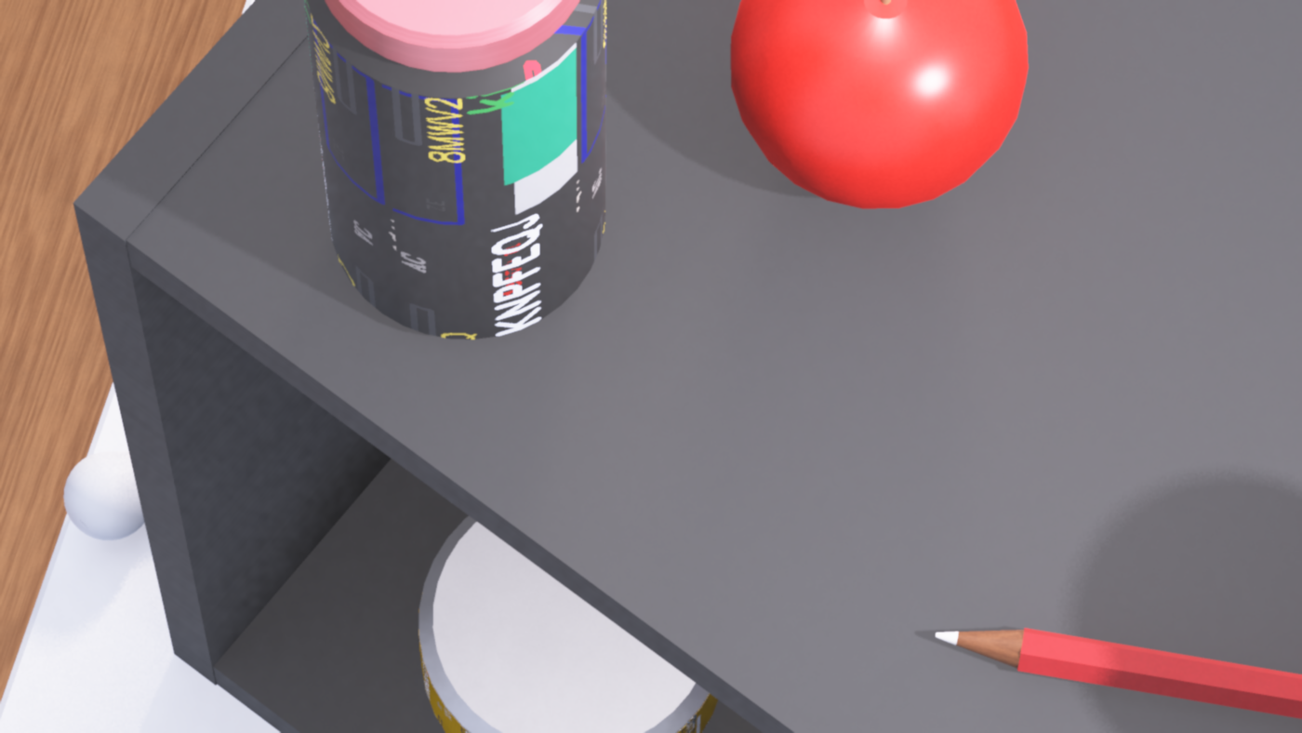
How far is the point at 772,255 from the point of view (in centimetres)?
121.1

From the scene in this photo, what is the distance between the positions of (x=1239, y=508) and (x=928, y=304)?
84mm

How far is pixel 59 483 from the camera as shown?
7.975 ft

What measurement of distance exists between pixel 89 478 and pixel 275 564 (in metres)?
0.062

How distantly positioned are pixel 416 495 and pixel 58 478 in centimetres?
94.7

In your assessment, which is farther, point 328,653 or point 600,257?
point 328,653

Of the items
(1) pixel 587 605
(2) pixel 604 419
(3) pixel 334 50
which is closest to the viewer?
(3) pixel 334 50

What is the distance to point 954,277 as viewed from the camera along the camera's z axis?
3.967 feet

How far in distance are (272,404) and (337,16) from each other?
320 mm

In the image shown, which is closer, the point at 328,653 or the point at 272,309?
the point at 272,309

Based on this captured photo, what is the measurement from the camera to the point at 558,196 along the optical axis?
1.143 m

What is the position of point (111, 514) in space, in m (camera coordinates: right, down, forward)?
(-0.152, 0.042, 1.497)

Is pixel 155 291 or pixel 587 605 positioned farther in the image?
pixel 587 605

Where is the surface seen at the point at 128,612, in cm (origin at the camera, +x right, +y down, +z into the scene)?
(-14.8, 7.0, 150.9)

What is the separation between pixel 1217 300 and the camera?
1.208 meters

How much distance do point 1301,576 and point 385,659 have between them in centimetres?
37.7

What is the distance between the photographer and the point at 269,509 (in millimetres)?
1439

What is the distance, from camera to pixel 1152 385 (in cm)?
120.0

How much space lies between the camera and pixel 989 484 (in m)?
1.190

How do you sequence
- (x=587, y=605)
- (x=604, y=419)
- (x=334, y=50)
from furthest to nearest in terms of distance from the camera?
1. (x=587, y=605)
2. (x=604, y=419)
3. (x=334, y=50)

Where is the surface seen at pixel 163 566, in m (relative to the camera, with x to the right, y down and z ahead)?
(-0.131, 0.054, 1.430)

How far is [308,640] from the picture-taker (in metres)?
1.490

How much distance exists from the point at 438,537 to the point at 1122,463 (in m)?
0.352
